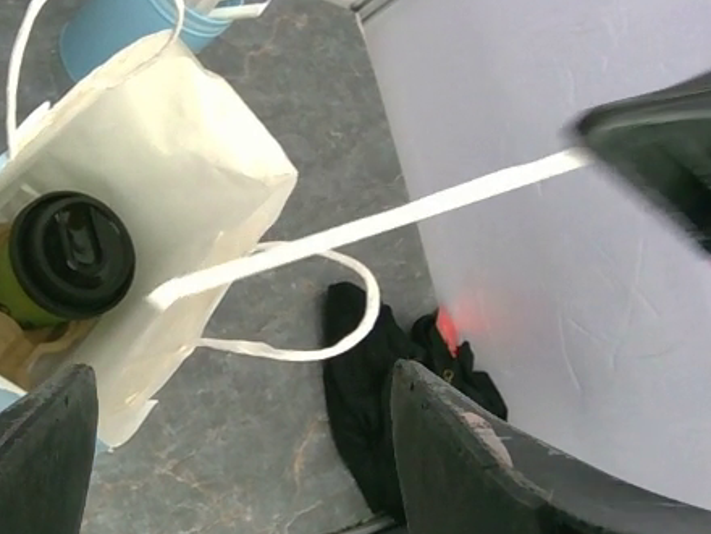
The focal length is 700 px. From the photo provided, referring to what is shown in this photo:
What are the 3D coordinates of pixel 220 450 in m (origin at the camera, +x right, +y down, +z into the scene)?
(-0.128, 0.173, 0.642)

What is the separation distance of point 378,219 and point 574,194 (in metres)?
0.682

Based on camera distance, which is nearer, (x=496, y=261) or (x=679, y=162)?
(x=679, y=162)

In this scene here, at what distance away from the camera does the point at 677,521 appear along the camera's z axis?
0.243 feet

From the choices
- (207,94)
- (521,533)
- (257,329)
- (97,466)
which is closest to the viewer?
(521,533)

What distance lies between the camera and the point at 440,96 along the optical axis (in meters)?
1.049

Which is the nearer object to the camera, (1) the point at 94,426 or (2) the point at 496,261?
(1) the point at 94,426

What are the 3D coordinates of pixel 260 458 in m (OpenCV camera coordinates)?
(-0.094, 0.188, 0.676)

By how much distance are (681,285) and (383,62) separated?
534 mm

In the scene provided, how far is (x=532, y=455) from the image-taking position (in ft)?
0.321

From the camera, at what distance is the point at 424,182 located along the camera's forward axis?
106.2 centimetres

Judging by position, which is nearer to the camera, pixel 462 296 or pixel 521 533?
pixel 521 533

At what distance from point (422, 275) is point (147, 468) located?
523 mm

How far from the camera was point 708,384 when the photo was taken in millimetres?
835

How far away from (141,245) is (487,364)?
0.621 m

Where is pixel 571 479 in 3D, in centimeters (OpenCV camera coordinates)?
(2.6, 2.6, 8.9)

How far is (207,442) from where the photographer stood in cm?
63.3

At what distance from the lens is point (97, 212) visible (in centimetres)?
45.8

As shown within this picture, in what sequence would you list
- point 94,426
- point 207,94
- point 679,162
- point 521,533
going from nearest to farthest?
1. point 521,533
2. point 94,426
3. point 679,162
4. point 207,94

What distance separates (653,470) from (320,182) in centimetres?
52.2

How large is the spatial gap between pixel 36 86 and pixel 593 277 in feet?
2.232

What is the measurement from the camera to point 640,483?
0.879 metres

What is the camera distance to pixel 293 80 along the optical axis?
0.918m
